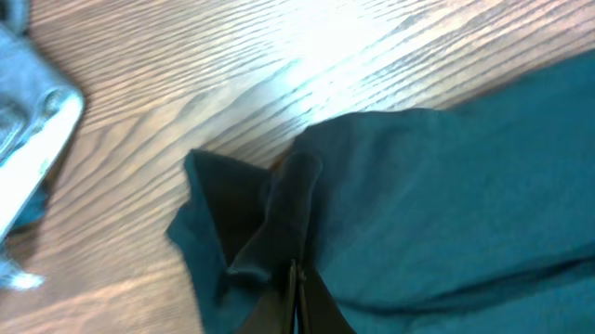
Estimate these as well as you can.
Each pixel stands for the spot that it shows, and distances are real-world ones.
The straight-line distance between the spot at pixel x=47, y=256 and the spot at pixel x=367, y=113 is 294 mm.
The spot at pixel x=467, y=115 and the spot at pixel x=561, y=244 are 142 mm apart.
The spot at pixel x=47, y=256 lies at roughly 252 mm from the camera.
Seen from the camera, the spot at pixel x=467, y=115 lies at a depth of 244 mm.
Looking through the camera, the spot at pixel x=476, y=296 is about 259 mm away.
